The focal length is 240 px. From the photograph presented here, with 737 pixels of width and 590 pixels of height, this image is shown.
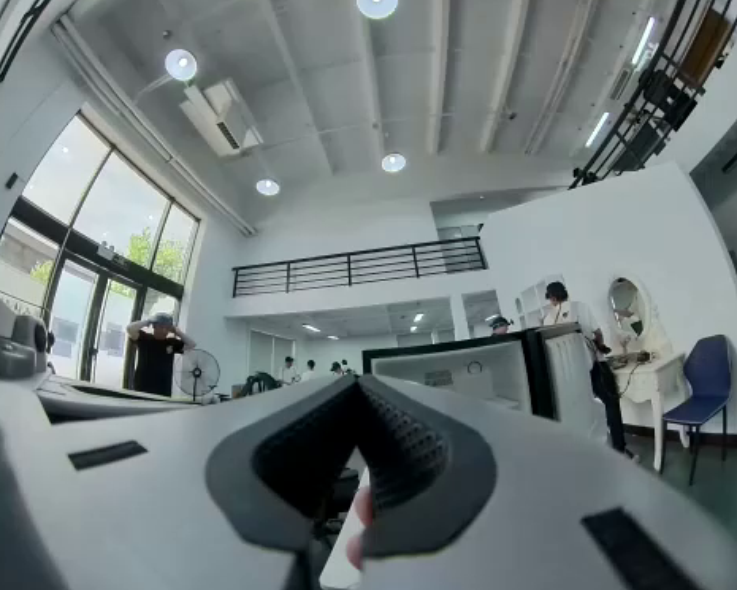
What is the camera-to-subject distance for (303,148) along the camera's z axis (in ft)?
14.937

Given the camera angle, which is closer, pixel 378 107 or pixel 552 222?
pixel 552 222

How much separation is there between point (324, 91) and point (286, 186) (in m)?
2.856

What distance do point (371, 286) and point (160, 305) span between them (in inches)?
163.55

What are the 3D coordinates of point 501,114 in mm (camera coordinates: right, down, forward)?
(3022, -3855, 3991)

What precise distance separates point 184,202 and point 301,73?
11.361 feet

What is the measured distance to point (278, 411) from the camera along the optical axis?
0.245ft

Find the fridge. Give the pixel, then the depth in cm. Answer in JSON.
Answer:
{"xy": [463, 370], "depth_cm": 73.6}

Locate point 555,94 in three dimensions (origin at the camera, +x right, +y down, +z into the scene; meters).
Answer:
(4.051, -4.023, 3.204)

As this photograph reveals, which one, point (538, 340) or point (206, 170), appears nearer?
point (538, 340)

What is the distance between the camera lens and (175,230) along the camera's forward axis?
12.943 feet

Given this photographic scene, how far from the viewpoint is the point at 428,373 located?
74.8cm

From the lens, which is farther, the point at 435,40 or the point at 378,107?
the point at 378,107

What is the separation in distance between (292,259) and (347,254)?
50.91 inches

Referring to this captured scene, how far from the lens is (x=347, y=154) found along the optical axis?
493.4cm

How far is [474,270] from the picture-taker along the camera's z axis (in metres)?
4.594

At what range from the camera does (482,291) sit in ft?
14.605

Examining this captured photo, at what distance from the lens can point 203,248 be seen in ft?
14.376
